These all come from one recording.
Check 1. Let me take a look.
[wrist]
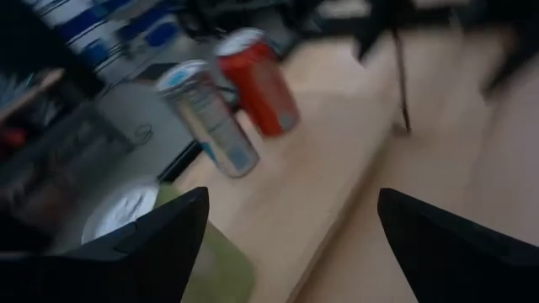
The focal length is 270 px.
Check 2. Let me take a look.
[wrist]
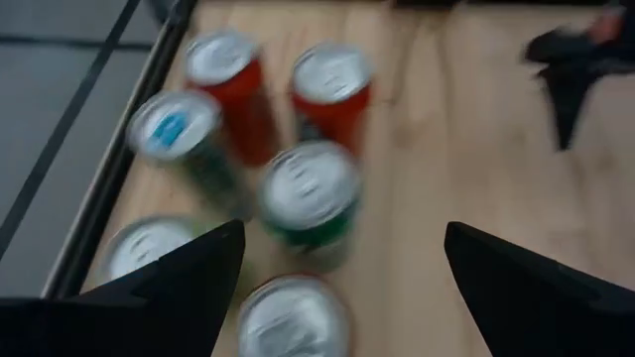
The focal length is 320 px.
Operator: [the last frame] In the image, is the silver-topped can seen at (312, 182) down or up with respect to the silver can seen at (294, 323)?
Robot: Up
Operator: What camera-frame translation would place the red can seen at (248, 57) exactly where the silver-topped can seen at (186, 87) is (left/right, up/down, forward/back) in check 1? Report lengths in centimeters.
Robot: Left 5.4 cm; down 4.0 cm; back 3.4 cm
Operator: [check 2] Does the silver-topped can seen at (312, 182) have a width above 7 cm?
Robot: No
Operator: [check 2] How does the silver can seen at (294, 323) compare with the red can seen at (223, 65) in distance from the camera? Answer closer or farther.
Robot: Closer
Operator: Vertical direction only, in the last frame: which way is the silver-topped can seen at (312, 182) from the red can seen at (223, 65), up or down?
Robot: Down
